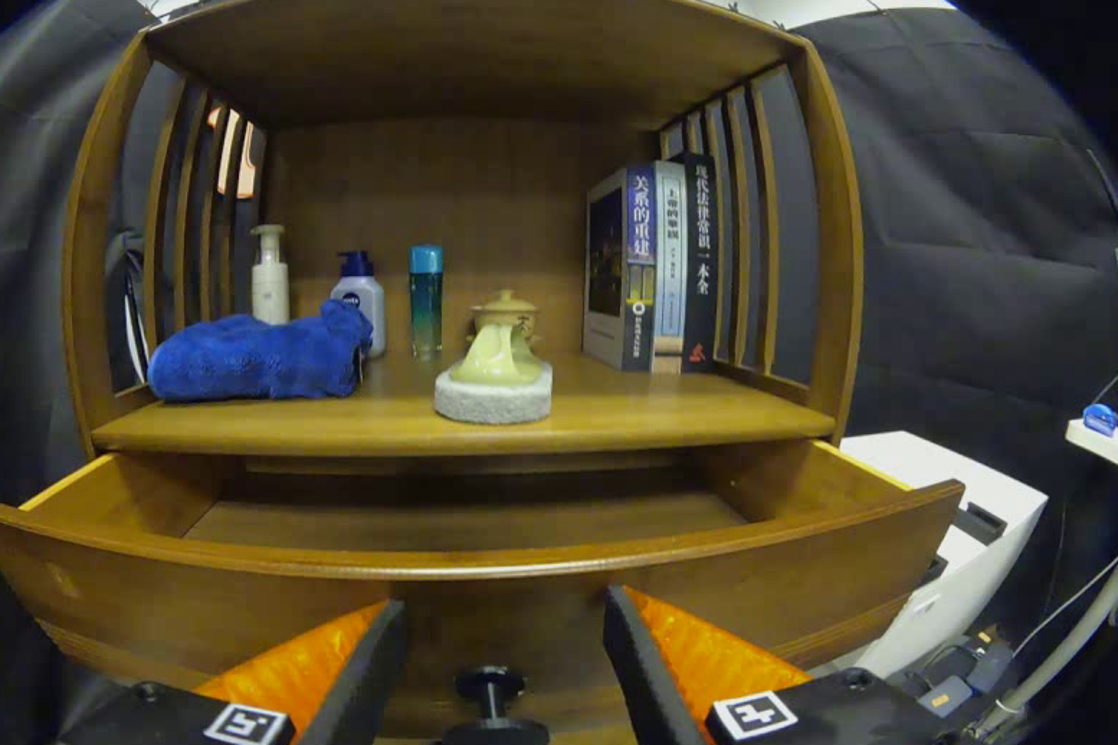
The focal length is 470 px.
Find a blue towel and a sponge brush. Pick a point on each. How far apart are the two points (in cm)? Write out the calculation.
Blue towel: pixel (235, 357), depth ~ 30.4 cm
Sponge brush: pixel (478, 403), depth ~ 28.3 cm
Gap across the image ~ 18.6 cm
Depth gap = 30.4 - 28.3 = 2.1 cm
Distance = sqrt(gap across the image**2 + depth gap**2) = sqrt(18.6**2 + 2.1**2) = 18.7 cm
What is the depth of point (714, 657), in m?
0.093
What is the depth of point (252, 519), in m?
0.370
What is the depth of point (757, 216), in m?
0.389
